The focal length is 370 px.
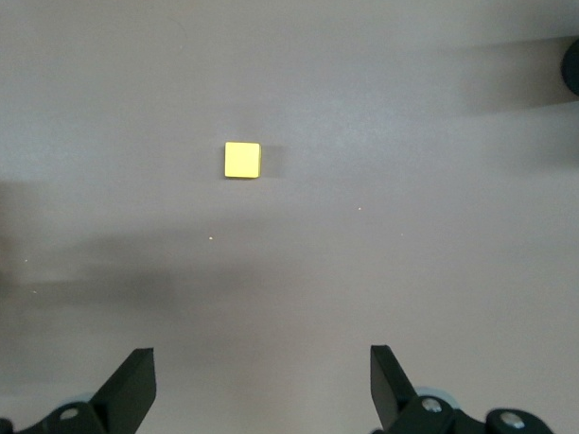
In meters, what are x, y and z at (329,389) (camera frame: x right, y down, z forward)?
(0.070, 0.300, 0.633)

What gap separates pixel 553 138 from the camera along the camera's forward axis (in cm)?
57.7

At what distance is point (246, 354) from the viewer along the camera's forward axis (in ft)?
2.054

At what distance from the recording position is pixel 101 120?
577 millimetres

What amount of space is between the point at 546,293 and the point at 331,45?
1.765 ft

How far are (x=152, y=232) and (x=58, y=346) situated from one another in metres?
0.269

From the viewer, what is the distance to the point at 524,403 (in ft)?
2.083

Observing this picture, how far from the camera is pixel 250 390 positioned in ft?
2.083

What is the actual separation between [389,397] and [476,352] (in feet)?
1.979

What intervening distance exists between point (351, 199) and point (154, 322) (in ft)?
1.286

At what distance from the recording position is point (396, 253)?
0.602 m

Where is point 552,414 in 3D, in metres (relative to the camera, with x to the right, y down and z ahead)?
(0.461, 0.347, 0.637)

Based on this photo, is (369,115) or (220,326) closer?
(369,115)

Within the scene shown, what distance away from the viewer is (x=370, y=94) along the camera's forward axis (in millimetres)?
570

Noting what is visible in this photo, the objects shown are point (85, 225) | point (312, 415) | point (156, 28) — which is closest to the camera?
point (156, 28)

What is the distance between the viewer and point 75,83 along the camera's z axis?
0.570 metres

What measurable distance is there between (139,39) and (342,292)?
0.515m

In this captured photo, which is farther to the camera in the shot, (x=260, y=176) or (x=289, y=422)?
(x=289, y=422)

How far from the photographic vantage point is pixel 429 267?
0.605 metres

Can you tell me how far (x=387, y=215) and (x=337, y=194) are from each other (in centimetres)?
8.8

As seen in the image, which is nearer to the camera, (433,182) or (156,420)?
(433,182)

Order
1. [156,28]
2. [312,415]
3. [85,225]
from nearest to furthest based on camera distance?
[156,28]
[85,225]
[312,415]

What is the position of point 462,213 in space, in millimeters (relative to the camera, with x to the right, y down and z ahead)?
(280, -6, 593)
